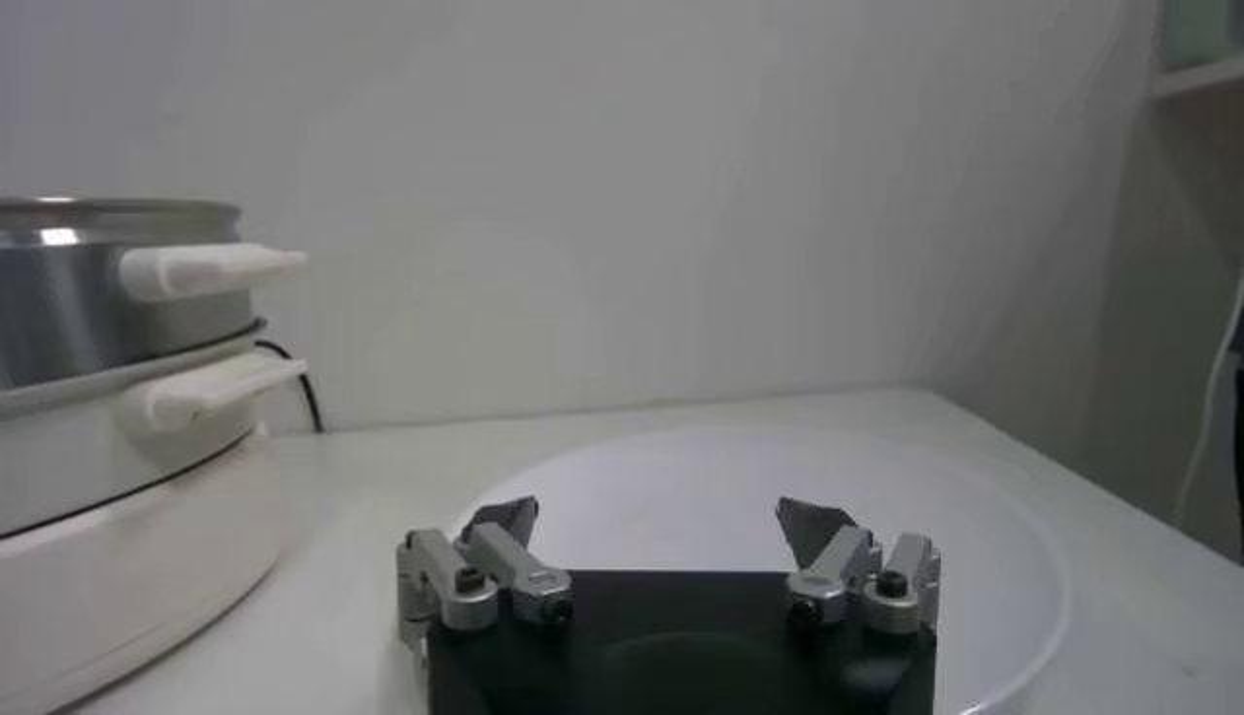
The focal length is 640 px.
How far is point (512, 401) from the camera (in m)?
0.677
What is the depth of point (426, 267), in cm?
64.0
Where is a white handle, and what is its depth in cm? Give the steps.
Pixel: (175, 271)
Edges: (210, 246), (213, 294)
Size in pixels = sqrt((213 - 210)^2 + (294 - 246)^2) = 48 px
Physical size ≈ 2.4 cm
Distance = focal length * physical size / size in pixels = 640 * 2.4 / 48 = 32.0 cm
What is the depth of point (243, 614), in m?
0.354
